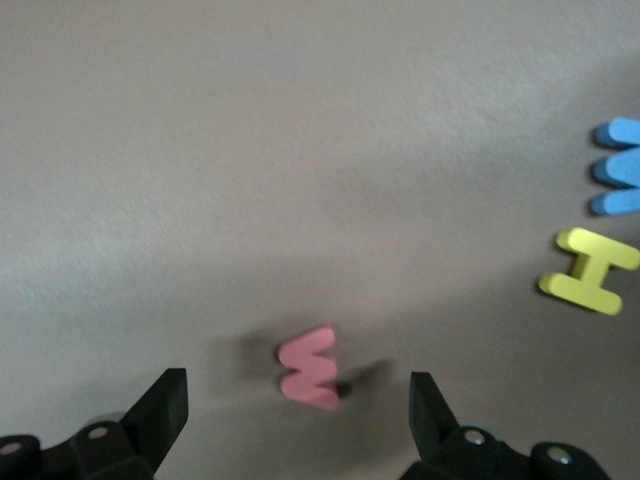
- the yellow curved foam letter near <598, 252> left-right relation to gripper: Right.
